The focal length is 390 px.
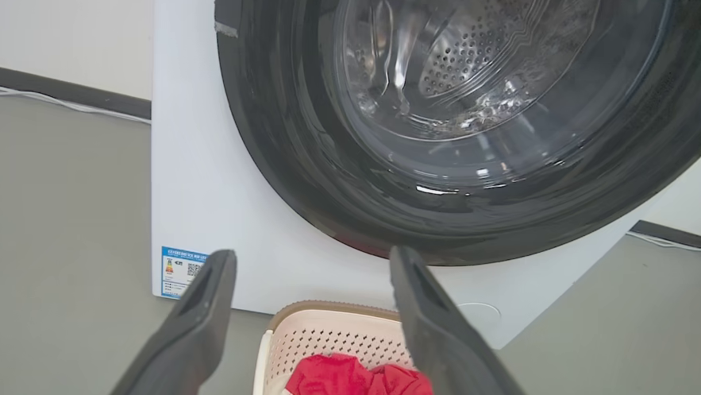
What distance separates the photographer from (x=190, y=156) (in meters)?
0.42

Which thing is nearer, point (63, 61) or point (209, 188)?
point (209, 188)

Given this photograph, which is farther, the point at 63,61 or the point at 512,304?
the point at 63,61

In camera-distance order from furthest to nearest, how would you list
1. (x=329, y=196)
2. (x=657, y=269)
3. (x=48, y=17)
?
(x=657, y=269), (x=48, y=17), (x=329, y=196)

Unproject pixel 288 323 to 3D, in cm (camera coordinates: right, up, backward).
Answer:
(-8.1, -16.1, -49.5)

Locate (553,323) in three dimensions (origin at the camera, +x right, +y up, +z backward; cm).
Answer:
(41.1, -25.5, -81.5)

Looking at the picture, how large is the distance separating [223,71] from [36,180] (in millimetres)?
577

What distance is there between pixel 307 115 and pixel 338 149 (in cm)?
5.3

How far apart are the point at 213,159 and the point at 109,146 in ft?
1.70

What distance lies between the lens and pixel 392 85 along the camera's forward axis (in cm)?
41.8

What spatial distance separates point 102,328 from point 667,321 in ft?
3.83

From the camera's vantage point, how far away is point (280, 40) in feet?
1.08

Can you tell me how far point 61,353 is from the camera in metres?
0.48

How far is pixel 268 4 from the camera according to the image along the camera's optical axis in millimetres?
304

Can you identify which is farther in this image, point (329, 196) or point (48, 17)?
point (48, 17)

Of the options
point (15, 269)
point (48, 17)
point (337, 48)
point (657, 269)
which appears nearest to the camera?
point (337, 48)

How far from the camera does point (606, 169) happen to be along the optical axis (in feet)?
1.41

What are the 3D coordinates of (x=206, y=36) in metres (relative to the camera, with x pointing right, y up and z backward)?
(-0.128, 0.144, -0.337)

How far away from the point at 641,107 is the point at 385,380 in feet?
1.43

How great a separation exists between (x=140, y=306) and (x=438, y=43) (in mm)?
544

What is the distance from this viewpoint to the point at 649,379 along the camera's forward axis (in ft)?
2.57

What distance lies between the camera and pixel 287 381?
548 mm

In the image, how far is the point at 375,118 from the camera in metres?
0.43
